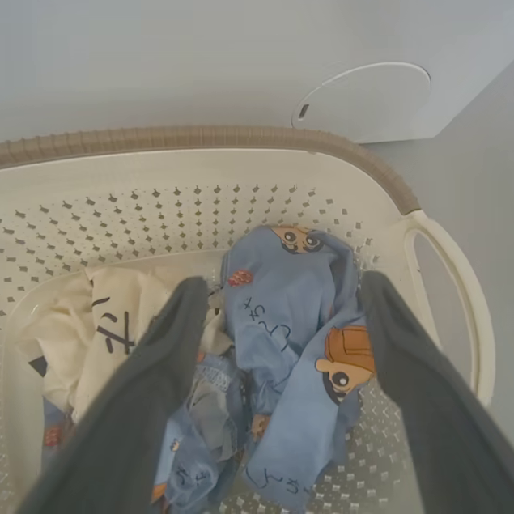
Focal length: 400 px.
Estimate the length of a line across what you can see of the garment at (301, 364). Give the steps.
True span ≈ 16.1 cm
Opposite edges: (287, 226), (314, 481)
Apparent span = √((314 − 287)² + (481 − 226)²) = 256 px
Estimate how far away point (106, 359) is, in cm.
22.1
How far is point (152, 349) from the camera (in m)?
0.080
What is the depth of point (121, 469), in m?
0.063
